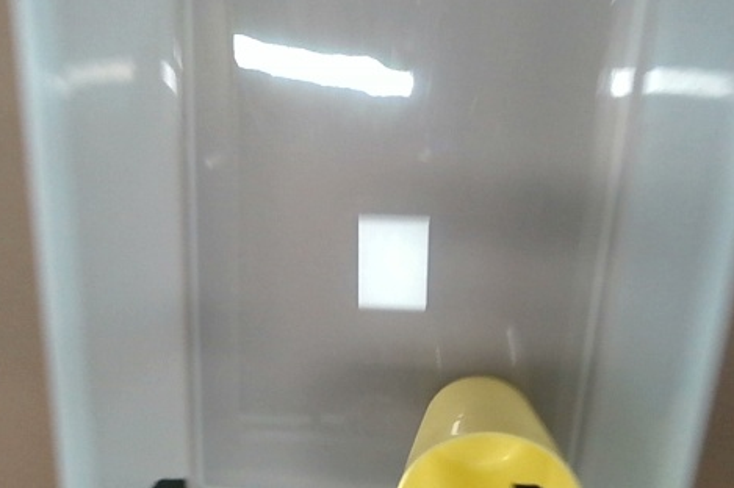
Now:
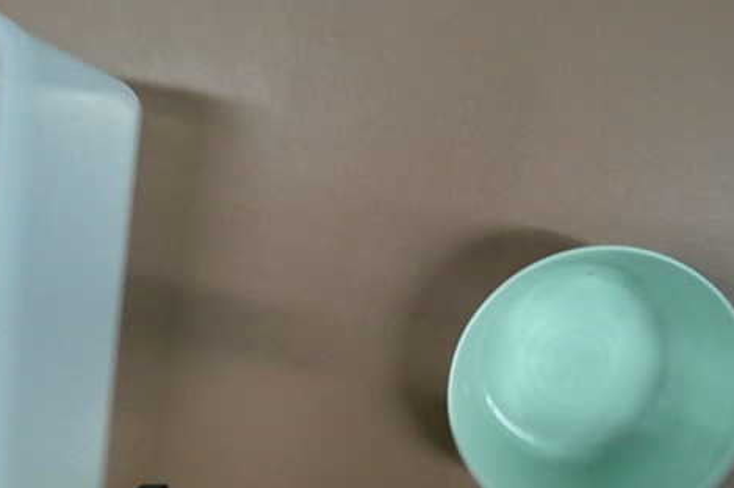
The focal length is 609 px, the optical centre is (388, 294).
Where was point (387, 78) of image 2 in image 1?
out of view
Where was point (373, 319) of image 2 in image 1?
out of view
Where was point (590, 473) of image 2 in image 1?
out of view
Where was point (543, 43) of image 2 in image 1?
out of view
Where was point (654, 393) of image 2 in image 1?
out of view
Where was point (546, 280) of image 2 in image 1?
out of view
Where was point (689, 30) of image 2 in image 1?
out of view
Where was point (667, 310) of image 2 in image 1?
out of view
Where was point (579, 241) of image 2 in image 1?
out of view
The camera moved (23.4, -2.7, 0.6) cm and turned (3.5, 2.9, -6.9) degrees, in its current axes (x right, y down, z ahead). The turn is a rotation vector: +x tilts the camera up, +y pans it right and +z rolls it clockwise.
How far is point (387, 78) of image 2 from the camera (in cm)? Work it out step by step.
Match in image 1: out of view, so can't triangulate
Estimated depth: about 26.3 cm
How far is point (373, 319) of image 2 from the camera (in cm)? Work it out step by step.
Match in image 1: out of view, so can't triangulate
Estimated depth: about 28.3 cm
